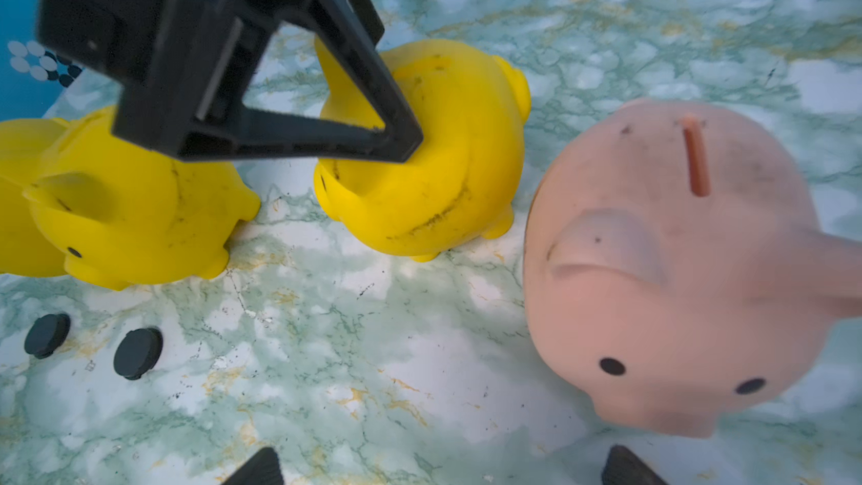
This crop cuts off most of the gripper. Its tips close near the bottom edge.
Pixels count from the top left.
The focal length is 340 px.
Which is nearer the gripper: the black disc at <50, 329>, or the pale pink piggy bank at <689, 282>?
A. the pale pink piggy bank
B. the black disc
A.

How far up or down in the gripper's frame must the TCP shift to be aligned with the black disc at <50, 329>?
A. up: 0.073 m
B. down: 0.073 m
B.

